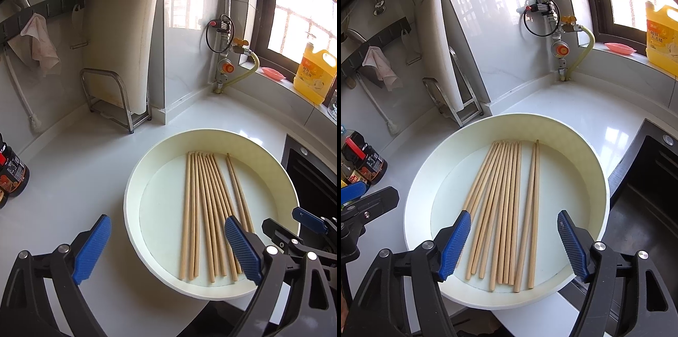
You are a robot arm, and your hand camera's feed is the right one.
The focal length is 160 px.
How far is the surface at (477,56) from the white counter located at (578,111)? 28.4cm
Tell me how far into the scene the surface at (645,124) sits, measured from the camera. 28.6cm
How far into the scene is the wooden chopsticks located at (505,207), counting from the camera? 22.3cm
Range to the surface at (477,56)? 30.7cm
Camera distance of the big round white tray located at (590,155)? 18.7cm
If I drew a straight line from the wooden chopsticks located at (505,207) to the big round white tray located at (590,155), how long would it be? 13.7cm
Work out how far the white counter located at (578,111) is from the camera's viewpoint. 36.3cm
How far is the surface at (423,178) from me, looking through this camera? 25.5cm
